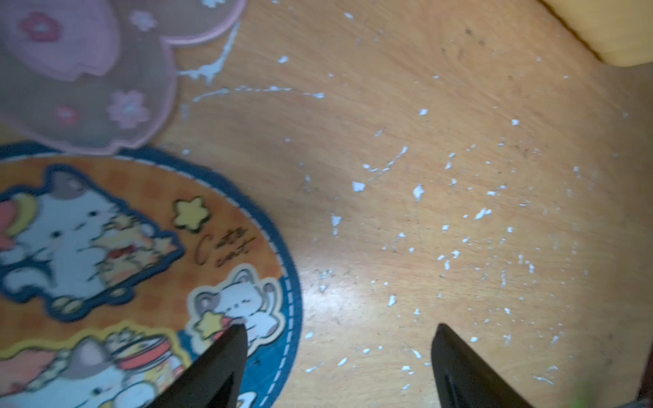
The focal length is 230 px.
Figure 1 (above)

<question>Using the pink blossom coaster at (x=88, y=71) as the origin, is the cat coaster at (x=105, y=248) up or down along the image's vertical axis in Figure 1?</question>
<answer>down</answer>
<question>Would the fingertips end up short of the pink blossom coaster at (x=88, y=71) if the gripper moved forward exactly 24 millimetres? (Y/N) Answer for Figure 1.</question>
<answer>Y.</answer>
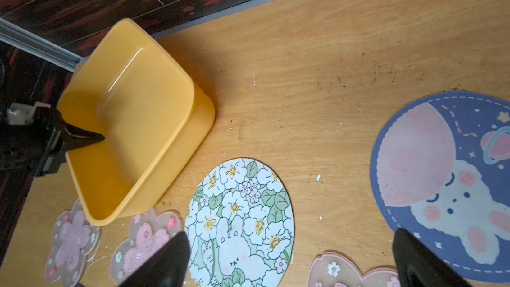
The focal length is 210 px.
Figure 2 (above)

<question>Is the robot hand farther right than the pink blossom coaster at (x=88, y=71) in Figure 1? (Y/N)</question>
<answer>Y.</answer>
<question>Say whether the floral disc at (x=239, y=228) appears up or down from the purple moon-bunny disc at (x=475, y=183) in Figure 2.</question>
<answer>down</answer>
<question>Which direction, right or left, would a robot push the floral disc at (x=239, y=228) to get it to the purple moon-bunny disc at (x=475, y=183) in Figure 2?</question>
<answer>right</answer>
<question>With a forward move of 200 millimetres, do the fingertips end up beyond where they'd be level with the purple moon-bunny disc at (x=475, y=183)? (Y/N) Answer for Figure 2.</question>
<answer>Y.</answer>
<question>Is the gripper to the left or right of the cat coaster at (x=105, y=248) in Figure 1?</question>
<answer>right</answer>
